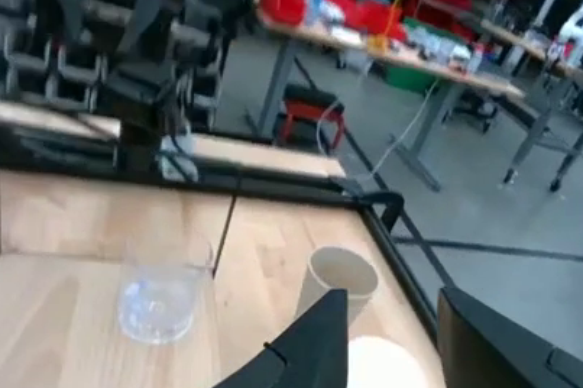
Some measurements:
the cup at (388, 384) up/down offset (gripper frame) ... down 21.4 centimeters
